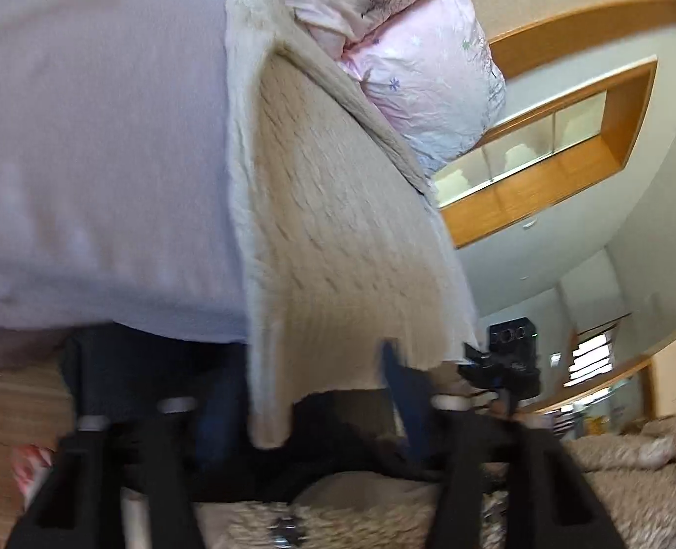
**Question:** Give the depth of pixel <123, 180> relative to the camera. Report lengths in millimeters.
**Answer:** 63 millimeters.

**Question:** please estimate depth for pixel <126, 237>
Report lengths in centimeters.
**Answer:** 6.0 centimeters.

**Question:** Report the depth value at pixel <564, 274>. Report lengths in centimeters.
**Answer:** 350.7 centimeters.

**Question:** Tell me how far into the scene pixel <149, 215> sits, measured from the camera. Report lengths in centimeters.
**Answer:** 6.8 centimeters.

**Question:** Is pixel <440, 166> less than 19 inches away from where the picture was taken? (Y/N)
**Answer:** N.

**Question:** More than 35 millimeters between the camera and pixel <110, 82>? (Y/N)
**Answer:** Y.

